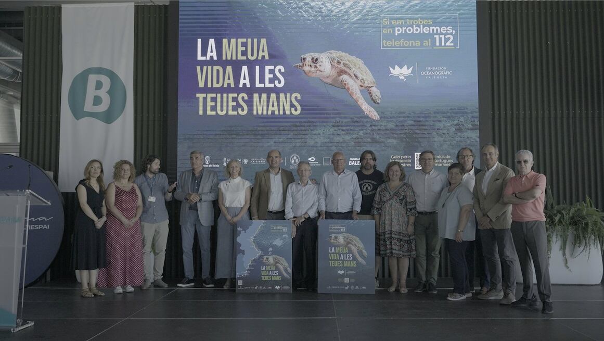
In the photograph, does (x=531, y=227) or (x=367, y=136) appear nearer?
(x=531, y=227)

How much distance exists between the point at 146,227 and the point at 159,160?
856 millimetres

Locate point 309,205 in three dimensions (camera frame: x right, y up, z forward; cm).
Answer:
(8, -39, 552)

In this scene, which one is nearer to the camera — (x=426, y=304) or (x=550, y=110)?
(x=426, y=304)

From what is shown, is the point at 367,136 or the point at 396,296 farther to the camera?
the point at 367,136

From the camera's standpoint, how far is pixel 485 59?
6.61 meters

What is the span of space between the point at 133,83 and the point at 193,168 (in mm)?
1806

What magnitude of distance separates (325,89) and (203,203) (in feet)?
7.26

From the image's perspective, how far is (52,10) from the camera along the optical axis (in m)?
7.04

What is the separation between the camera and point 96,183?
5316mm

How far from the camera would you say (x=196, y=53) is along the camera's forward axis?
21.8 feet

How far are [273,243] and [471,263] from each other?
220 cm

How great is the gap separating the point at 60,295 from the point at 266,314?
257cm

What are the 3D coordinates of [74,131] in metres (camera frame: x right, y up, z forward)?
(-3.16, 0.54, 6.81)

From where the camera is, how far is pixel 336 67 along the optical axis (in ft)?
21.5

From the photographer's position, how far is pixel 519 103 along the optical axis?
6754 mm

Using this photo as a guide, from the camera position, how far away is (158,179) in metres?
5.96

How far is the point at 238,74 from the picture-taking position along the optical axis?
6582 mm

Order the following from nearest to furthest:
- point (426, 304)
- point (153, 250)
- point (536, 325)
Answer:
point (536, 325), point (426, 304), point (153, 250)

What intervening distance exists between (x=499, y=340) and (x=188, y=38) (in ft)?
17.3

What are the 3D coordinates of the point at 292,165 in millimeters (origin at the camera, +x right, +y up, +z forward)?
(-124, 62, 6492)

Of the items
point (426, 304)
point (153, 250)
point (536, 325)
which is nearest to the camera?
point (536, 325)

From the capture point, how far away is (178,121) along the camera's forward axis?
21.6 ft
